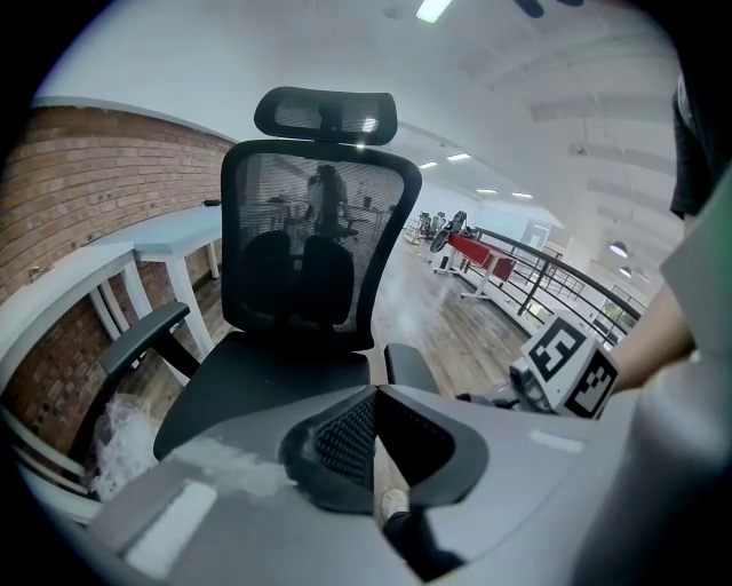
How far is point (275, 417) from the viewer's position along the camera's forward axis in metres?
0.064

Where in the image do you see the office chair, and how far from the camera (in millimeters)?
(310, 242), 403 millimeters

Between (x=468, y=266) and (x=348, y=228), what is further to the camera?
(x=468, y=266)

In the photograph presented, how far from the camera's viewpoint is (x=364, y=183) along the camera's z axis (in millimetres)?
379

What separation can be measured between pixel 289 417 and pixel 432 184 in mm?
5455

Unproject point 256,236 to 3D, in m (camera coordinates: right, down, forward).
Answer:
(-0.298, -0.164, 0.382)

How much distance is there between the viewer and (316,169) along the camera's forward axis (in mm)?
358

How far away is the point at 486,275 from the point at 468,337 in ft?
3.553

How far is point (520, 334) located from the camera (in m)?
1.720

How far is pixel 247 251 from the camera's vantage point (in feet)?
1.273

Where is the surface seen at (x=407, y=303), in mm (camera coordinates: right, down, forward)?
(382, 44, 1865)

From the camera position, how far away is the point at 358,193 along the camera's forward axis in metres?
0.385

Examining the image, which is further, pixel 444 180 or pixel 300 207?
pixel 444 180

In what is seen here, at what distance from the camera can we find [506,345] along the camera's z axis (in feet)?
5.002

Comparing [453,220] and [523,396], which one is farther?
[453,220]

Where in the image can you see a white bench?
(173, 235)

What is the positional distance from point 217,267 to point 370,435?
7.362 feet

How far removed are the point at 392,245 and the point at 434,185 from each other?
16.564 ft

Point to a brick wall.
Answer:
(80, 189)

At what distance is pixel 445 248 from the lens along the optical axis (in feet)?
10.133
